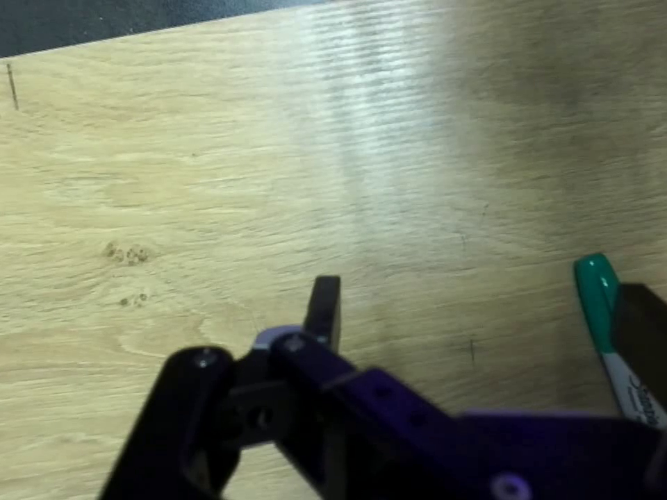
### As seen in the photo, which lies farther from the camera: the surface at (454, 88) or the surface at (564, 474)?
The surface at (454, 88).

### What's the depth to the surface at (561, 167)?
26.7 cm.

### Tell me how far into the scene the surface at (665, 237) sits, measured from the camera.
26.3 cm.

